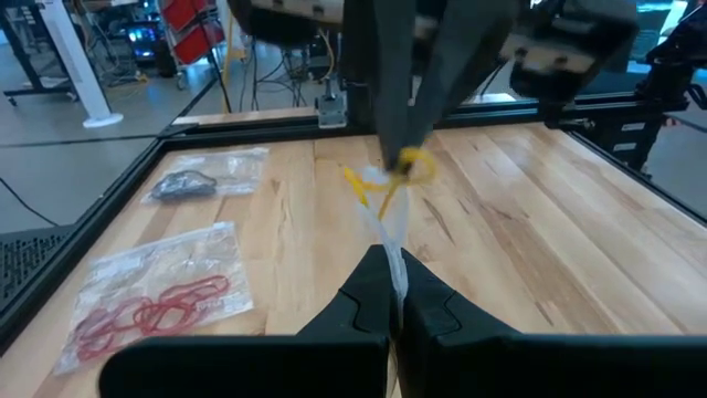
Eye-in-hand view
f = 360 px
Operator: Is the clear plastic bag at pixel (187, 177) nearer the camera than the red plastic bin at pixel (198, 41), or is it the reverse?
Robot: the clear plastic bag
